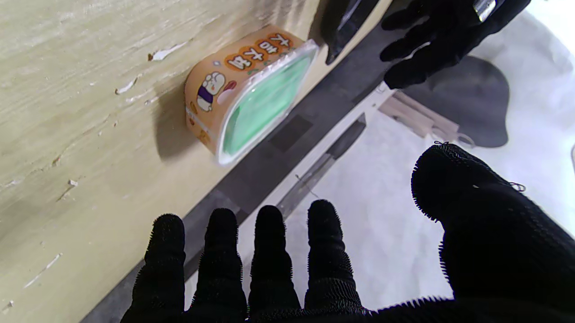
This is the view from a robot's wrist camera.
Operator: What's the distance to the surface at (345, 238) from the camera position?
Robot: 518 mm
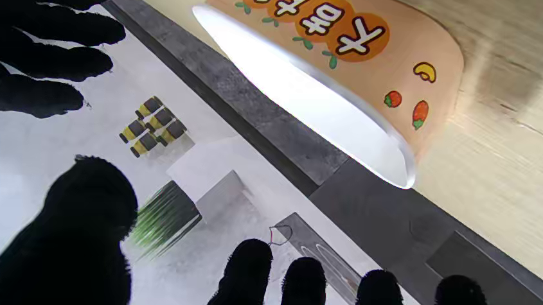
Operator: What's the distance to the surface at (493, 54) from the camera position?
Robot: 148 mm
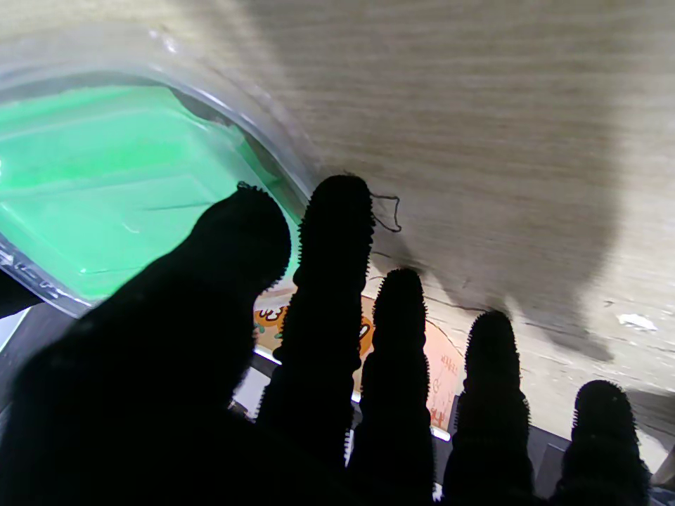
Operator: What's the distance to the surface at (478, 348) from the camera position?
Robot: 131 mm
